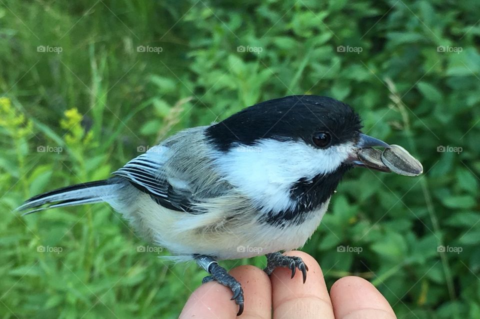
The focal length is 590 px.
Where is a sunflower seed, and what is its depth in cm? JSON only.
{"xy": [401, 161], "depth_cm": 16.1}
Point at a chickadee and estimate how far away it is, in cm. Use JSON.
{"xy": [235, 183], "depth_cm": 16.2}
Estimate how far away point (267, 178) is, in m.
0.157
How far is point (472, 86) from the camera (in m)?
0.215
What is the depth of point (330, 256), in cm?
22.0
